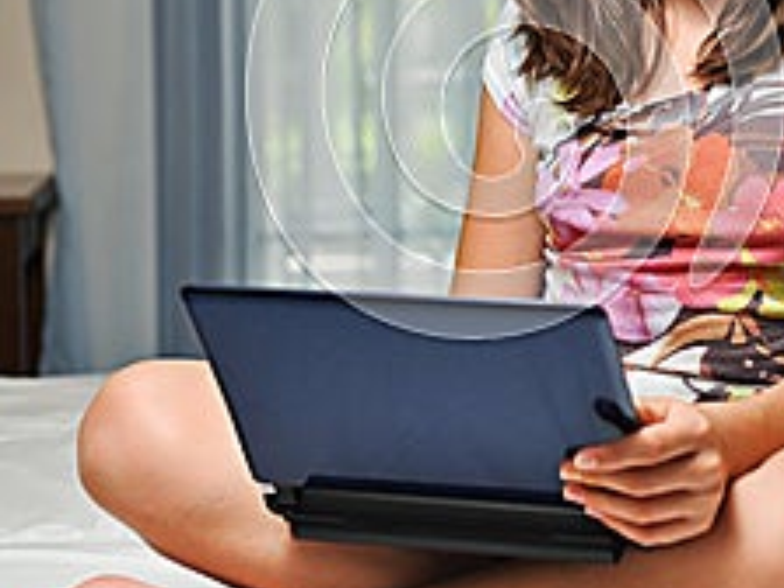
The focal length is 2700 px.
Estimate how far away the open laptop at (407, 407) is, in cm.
150.4
